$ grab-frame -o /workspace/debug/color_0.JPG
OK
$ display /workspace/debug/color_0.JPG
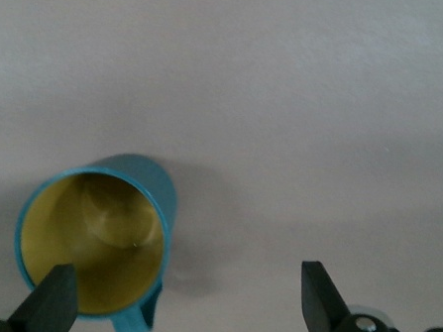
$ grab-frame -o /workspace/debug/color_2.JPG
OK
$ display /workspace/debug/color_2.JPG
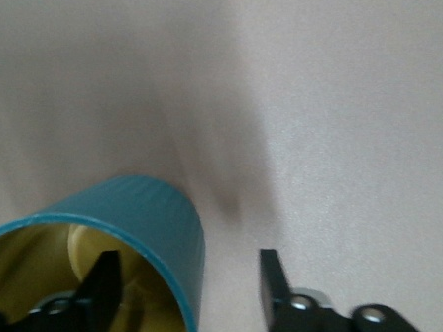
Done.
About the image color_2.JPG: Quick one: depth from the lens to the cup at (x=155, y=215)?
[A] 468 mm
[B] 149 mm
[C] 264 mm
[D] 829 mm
B

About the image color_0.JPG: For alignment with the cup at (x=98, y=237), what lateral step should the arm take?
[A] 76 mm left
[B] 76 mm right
A

